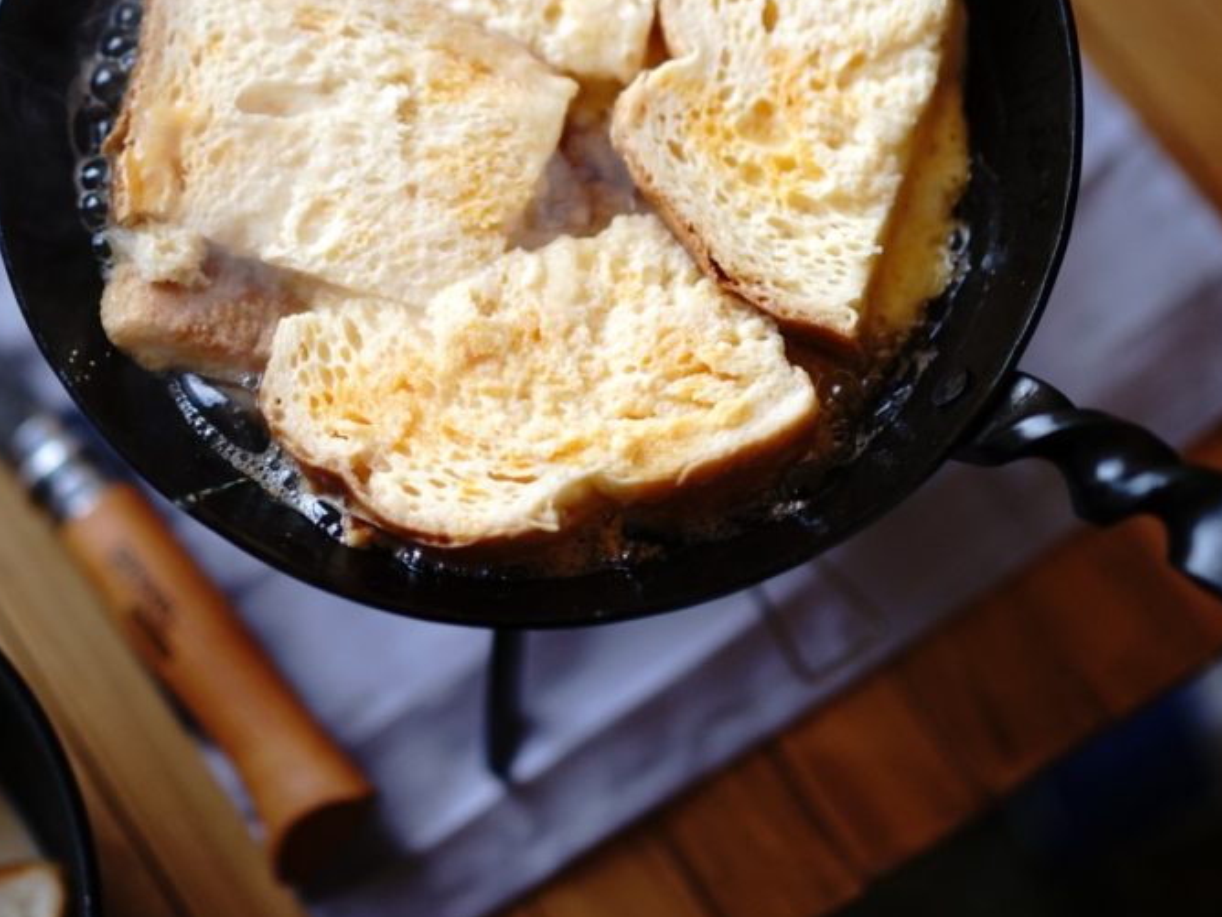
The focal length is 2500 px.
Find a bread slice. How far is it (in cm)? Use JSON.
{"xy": [536, 394], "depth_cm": 50.3}
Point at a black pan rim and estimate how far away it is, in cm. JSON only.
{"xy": [613, 581], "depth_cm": 49.9}
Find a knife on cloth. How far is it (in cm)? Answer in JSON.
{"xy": [128, 568], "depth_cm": 60.1}
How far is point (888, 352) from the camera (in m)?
0.522
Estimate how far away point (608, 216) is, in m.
0.525
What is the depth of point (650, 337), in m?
0.505
